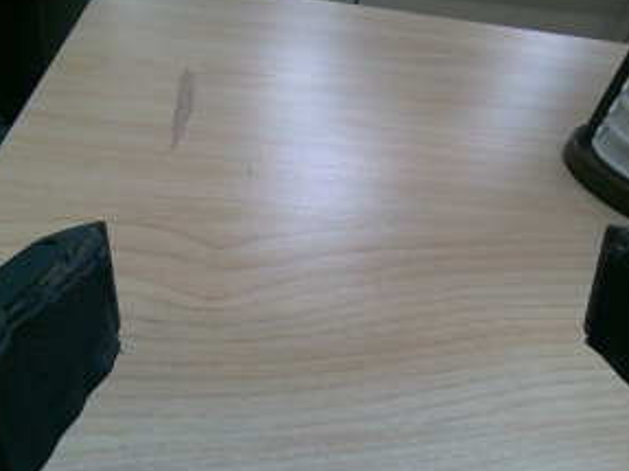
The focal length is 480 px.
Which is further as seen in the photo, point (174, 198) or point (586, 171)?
point (586, 171)

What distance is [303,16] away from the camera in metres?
0.41

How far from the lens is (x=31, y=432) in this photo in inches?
2.60

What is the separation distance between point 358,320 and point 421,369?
26 millimetres

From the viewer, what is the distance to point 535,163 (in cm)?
27.6

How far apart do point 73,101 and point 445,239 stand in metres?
0.20

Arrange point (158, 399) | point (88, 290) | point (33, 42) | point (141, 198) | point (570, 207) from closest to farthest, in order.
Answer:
point (88, 290) → point (158, 399) → point (141, 198) → point (570, 207) → point (33, 42)

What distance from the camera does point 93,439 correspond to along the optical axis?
0.12 m

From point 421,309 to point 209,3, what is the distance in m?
0.34

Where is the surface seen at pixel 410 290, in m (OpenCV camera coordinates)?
(0.036, 0.021, 0.181)

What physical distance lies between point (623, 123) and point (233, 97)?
8.33 inches

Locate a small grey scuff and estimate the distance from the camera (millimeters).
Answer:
(183, 104), 259 millimeters

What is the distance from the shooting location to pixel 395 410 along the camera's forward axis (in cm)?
14.2

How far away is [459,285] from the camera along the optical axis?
0.612 ft

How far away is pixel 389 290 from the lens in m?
0.18

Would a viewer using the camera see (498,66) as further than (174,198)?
Yes

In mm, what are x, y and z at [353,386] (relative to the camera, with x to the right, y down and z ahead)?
(12, 46, 145)

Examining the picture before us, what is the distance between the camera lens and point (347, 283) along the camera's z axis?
177 mm
